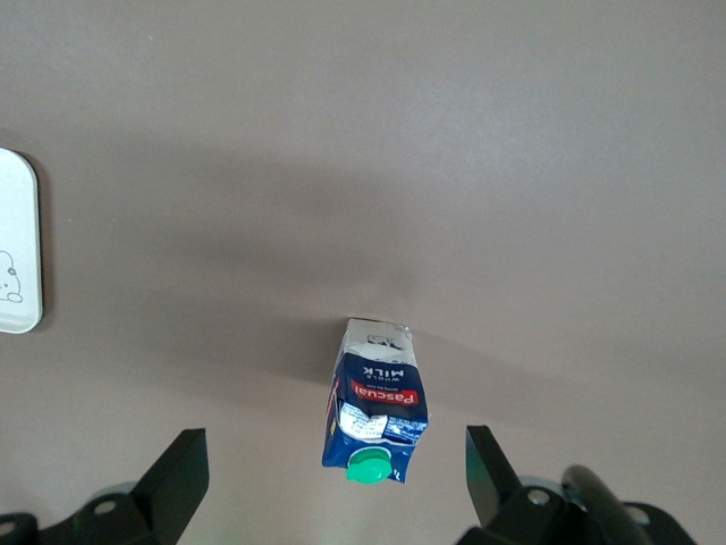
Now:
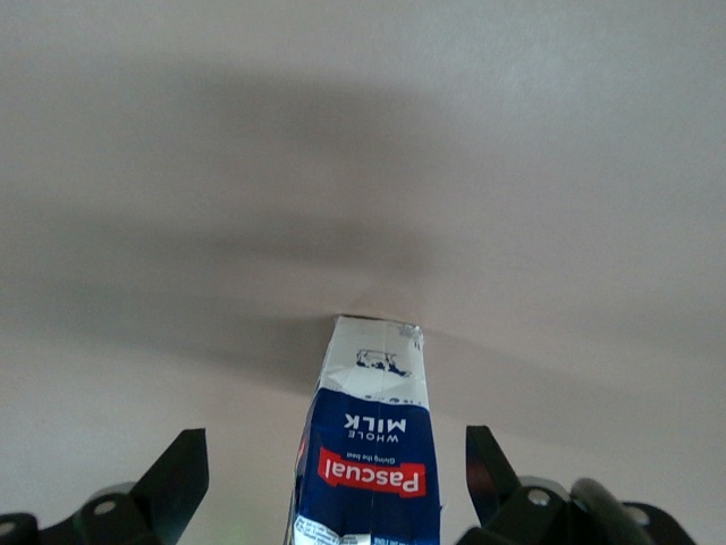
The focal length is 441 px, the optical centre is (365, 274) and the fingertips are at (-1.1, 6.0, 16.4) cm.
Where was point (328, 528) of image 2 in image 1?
[362, 411]
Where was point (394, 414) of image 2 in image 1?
[395, 368]
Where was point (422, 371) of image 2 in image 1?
[412, 351]
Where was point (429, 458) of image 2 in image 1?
[419, 389]
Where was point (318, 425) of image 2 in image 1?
[347, 370]
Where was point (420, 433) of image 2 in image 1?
[413, 378]
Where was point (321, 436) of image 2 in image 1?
[350, 375]
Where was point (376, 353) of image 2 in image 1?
[379, 337]
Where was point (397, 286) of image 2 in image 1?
[393, 297]
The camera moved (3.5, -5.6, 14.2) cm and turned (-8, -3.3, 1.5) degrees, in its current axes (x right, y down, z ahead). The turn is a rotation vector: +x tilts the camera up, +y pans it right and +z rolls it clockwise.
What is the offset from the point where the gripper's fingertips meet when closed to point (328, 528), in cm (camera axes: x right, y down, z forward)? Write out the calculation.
Match in image 1: (362, 411)
Lens distortion: small
Without the rotation = (362, 411) rotated by (8, 3.3, -1.5) degrees = (390, 346)
Shift in y = 346 - 528 = -182 px
Pixels from centre = 346 - 274 = 72 px
Depth = (focal length * move down - pixels from centre * move ahead) / shift = (441 * (-5.6) - 72 * 14.2) / (-182) = (-2469.6 - 1022.4) / (-182) = -3492 / (-182) = 19.2 cm
Right of the camera = (x - centre x) * depth / focal length = (328 - 365) * 19.2 / 441 = -1.6 cm
Down from the camera = (y - centre y) * depth / focal length = (528 - 274) * 19.2 / 441 = 11.1 cm
From the fingertips = (right, down, depth) - fingertips = (-1.6, 11.1, 19.2) - (-1.1, 6.0, 16.4) = (-0.5, 5.1, 2.8) cm
Between the fingers? no
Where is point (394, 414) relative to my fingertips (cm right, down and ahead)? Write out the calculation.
Match in image 1: (395, 368)
Lens distortion: small
Without the rotation = (395, 368) rotated by (8, 3.3, -1.5) degrees = (421, 304)
Shift in y = 304 - 414 = -110 px
Pixels from centre = 304 - 274 = 30 px
Depth = (focal length * move down - pixels from centre * move ahead) / shift = (441 * (-5.6) - 30 * 14.2) / (-110) = (-2469.6 - 426) / (-110) = -2895.6 / (-110) = 26.3 cm
Right of the camera = (x - centre x) * depth / focal length = (394 - 365) * 26.3 / 441 = 1.7 cm
Down from the camera = (y - centre y) * depth / focal length = (414 - 274) * 26.3 / 441 = 8.3 cm
From the fingertips = (right, down, depth) - fingertips = (1.7, 8.3, 26.3) - (-1.1, 6.0, 16.4) = (2.8, 2.3, 9.9) cm
Between the fingers? no
